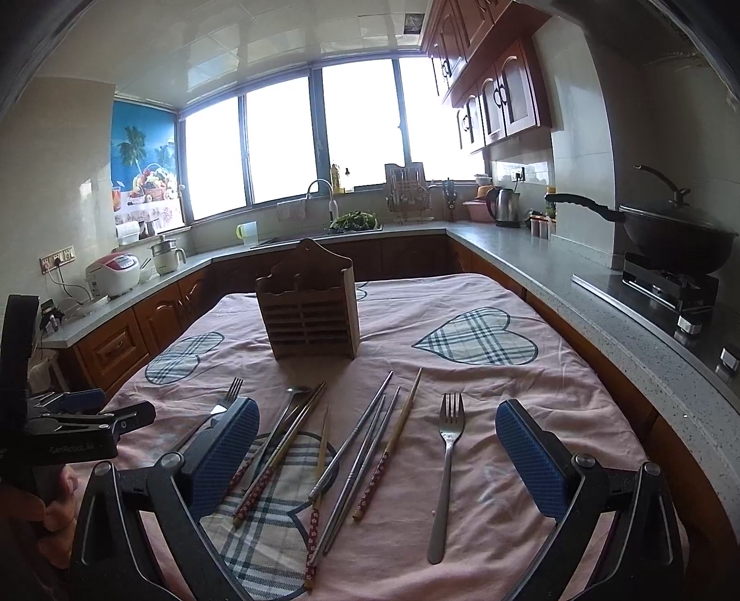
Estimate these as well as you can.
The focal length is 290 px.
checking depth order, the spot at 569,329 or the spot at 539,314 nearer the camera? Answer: spot at 569,329
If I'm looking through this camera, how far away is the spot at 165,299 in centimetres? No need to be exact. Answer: 114
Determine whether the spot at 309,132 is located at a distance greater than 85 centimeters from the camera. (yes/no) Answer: yes
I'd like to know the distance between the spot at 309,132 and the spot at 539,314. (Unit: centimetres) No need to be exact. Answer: 217
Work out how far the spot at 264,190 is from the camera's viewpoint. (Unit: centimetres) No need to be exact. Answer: 207
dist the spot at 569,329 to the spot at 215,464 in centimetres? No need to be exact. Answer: 52
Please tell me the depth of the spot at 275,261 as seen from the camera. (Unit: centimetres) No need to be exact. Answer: 154
